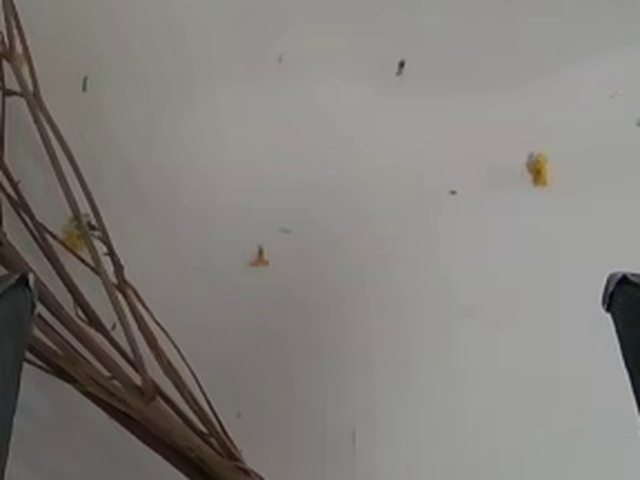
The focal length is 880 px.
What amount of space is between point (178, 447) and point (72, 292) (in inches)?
1.55

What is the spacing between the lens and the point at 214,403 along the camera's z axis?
178 mm

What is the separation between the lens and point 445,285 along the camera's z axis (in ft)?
0.643

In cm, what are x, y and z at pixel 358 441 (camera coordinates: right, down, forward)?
(0.8, 4.1, 18.0)

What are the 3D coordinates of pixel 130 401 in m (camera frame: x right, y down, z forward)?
(-0.037, 0.031, 0.167)

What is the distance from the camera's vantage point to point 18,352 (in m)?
0.098

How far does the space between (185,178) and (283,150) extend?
0.024 m

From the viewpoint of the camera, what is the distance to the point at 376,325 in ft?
0.624

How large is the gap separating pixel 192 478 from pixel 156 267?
4.5 cm

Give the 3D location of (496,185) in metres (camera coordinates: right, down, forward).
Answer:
(0.040, -0.012, 0.207)

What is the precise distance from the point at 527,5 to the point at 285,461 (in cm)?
13.0

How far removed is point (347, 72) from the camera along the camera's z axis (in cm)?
21.2

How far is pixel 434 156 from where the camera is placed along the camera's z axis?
0.207 metres

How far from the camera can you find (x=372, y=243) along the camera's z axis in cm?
19.7

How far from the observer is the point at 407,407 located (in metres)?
0.185

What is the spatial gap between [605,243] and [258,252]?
7.9 cm

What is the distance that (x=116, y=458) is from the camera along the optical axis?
171 millimetres

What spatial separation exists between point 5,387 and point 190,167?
0.360 feet
